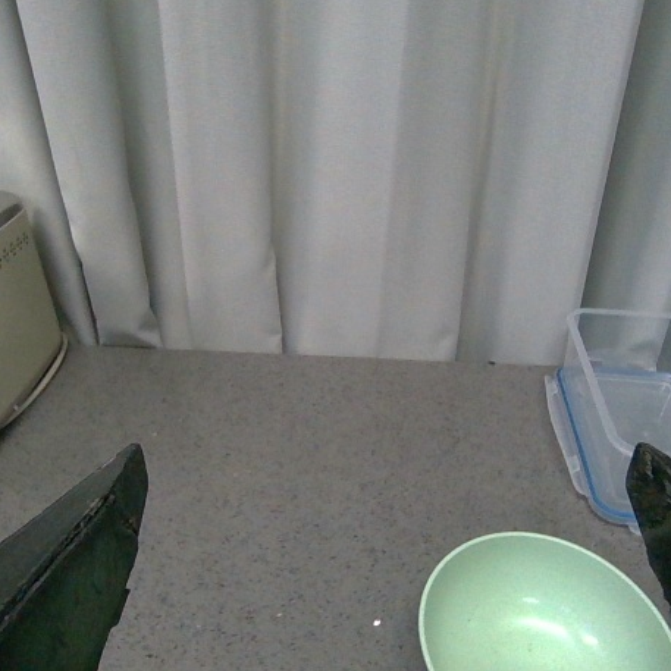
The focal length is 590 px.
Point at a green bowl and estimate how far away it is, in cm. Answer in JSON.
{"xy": [514, 602], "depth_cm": 36.9}
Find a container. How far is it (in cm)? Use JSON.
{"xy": [645, 378], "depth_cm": 59.8}
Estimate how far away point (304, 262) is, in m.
0.596
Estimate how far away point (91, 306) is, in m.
0.632
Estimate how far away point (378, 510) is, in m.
0.455
